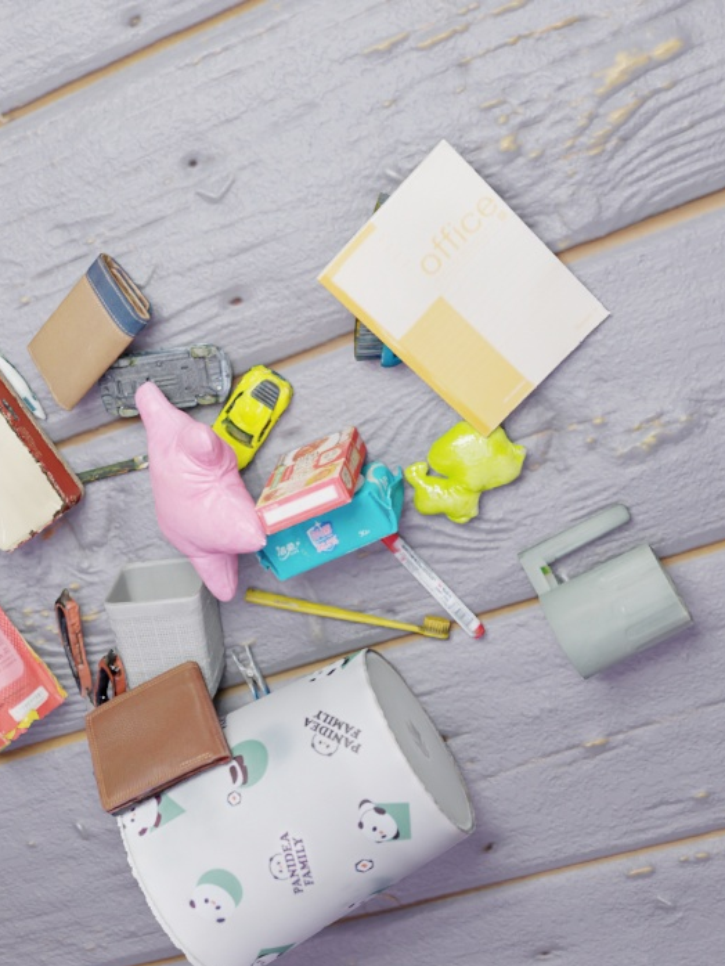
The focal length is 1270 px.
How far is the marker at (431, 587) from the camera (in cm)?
114.6
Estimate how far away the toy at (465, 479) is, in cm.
109.9
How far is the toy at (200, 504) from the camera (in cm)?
108.0
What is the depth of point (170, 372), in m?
1.102
